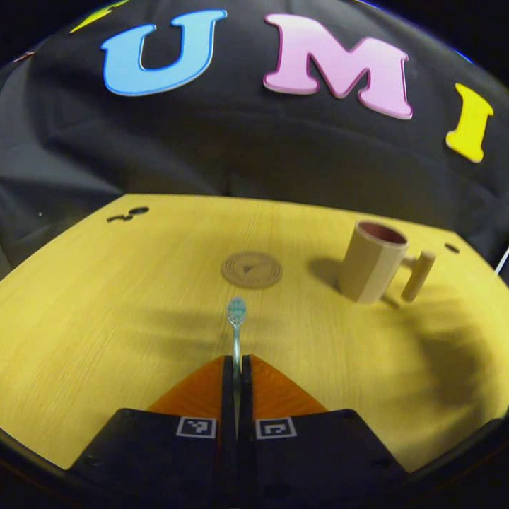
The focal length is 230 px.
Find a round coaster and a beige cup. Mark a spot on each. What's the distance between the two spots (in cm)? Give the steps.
Round coaster: pixel (251, 269), depth ≈ 33.6 cm
Beige cup: pixel (377, 256), depth ≈ 23.0 cm
Offset in the image plane ≈ 14.5 cm
Depth offset = 33.6 − 23.0 = 10.6 cm
Straight-line distance = √(offset in the image plane² + depth offset²) = √(14.5² + 10.6²) = 18.0 cm
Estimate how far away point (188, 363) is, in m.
0.198
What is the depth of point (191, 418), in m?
0.066
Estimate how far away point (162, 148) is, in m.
0.484
